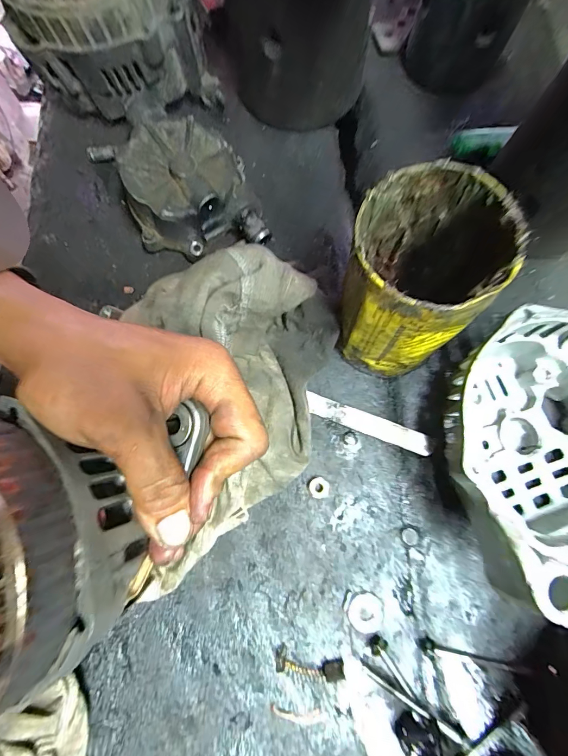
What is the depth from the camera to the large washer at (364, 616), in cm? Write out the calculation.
Edges: (365, 592), (365, 635)
Physical size across the line of sight ~ 2.6 cm
Size in the image = 635 - 592 = 43 px
Focal length ~ 380 px
Depth = focal length * physical size / size in the image = 380 * 2.6 / 43 = 23.0 cm
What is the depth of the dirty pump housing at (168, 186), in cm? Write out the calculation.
Edges: (134, 127), (204, 254)
Physical size across the line of sight ~ 10.8 cm
Size in the image = sqrt((204 - 134)**2 + (254 - 127)**2) = 145 px
Depth = focal length * physical size / size in the image = 380 * 10.8 / 145 = 28.3 cm
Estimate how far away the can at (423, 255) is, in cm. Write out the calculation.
Edges: (417, 163), (417, 367)
Physical size across the line of sight ~ 11.9 cm
Size in the image = 367 - 163 = 204 px
Depth = focal length * physical size / size in the image = 380 * 11.9 / 204 = 22.2 cm
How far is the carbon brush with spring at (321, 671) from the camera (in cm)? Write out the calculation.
Edges: (275, 657), (343, 671)
Physical size across the line of sight ~ 4.0 cm
Size in the image = sqrt((343 - 275)**2 + (671 - 657)**2) = 69 px
Depth = focal length * physical size / size in the image = 380 * 4.0 / 69 = 22.0 cm
